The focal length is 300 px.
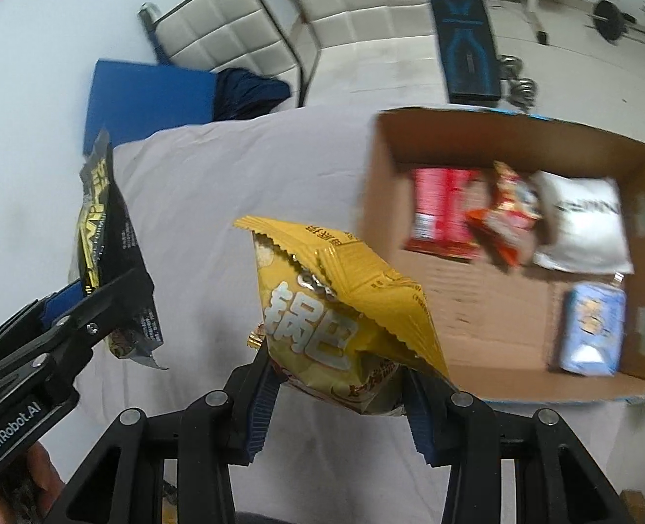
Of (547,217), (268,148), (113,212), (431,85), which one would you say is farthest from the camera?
(431,85)

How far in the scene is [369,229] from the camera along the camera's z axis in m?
0.266

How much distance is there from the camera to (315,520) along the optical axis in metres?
0.315

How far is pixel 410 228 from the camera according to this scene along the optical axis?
0.344 m

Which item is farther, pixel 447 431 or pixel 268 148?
pixel 268 148

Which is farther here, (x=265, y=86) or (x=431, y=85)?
(x=265, y=86)

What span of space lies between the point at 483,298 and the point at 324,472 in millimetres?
298

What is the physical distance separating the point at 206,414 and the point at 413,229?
1.036ft

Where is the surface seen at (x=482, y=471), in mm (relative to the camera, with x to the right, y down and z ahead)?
(33, 45, 46)

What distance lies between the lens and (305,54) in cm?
87.1

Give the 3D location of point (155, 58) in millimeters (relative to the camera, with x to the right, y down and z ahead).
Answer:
(-583, -689, 735)

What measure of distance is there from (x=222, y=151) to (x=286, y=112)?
0.129m

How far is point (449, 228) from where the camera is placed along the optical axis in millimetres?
296

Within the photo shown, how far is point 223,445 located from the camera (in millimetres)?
64

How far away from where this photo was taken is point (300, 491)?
332 millimetres

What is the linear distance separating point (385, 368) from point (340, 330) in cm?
2.1

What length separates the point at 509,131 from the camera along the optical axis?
241 millimetres

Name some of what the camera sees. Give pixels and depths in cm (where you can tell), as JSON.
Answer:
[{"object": "red pack", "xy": [443, 211], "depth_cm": 30.2}, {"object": "orange snack bag", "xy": [507, 216], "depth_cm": 26.3}, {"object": "white pouch", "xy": [585, 225], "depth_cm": 21.7}, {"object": "open cardboard box", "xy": [643, 206]}, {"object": "crumpled yellow snack bag", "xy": [336, 318], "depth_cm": 7.9}, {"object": "blue pack", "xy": [592, 323], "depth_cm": 21.9}]
